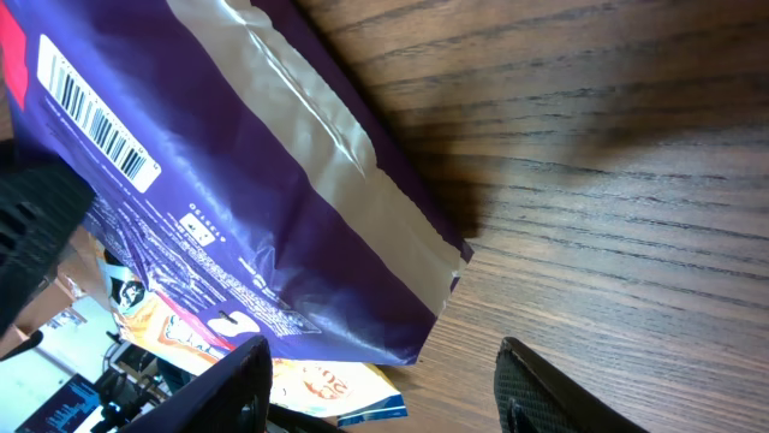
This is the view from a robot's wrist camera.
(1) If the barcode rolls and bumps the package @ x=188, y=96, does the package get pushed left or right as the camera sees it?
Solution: right
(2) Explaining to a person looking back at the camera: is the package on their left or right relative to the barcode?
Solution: left
